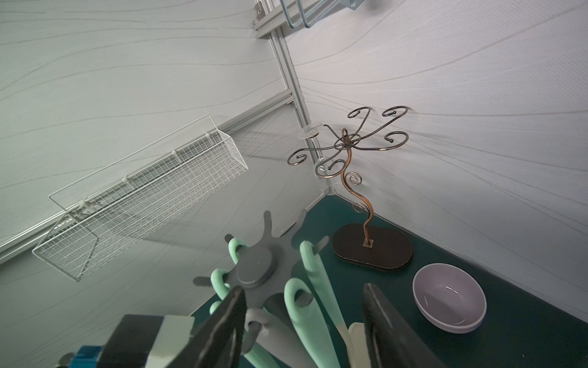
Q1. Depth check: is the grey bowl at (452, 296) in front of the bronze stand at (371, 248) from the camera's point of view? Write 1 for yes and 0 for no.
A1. 1

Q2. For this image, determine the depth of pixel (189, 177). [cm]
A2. About 57.0 centimetres from the camera.

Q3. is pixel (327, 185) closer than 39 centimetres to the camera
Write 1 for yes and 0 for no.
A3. 0

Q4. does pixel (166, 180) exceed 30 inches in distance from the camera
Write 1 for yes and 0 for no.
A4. 0

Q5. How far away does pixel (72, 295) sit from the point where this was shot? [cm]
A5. About 49.9 centimetres.

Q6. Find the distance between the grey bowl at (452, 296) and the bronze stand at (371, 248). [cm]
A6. About 19.8 centimetres, straight-line.

